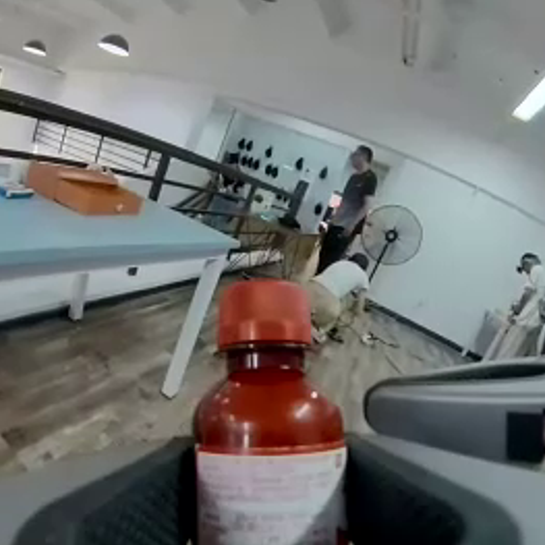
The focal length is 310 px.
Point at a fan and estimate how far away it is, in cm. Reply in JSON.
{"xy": [392, 233], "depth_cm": 399.9}
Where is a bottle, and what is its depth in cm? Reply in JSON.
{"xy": [272, 541], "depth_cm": 6.9}
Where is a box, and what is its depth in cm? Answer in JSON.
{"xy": [88, 195], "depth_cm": 70.2}
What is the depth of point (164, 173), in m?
1.87
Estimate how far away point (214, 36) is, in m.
4.34
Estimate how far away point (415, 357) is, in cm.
316.8
